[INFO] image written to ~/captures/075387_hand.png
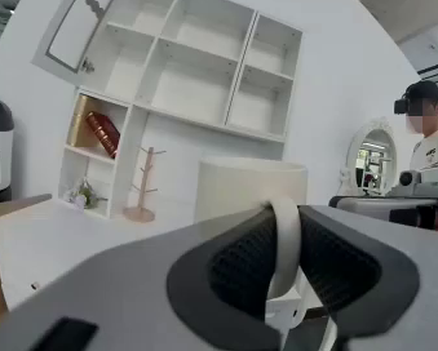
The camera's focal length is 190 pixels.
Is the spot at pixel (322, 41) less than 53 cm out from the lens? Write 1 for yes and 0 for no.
0
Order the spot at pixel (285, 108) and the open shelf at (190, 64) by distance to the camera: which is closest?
the spot at pixel (285, 108)
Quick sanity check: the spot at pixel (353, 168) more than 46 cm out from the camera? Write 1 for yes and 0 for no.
1
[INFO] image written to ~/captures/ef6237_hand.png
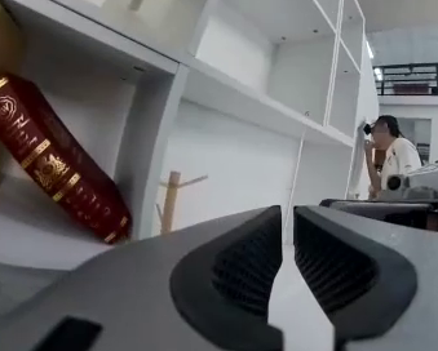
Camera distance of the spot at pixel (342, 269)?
7.3 cm
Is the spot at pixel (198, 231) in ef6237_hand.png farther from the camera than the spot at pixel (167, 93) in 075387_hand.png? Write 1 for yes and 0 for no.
0
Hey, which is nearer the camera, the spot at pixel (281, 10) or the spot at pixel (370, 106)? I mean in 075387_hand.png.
the spot at pixel (281, 10)
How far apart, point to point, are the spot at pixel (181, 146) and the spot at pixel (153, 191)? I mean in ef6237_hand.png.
26.5 cm
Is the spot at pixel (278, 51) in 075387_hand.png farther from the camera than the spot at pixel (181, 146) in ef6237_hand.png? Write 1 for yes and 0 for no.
1
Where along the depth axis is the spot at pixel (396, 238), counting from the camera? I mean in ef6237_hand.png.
5.7 cm
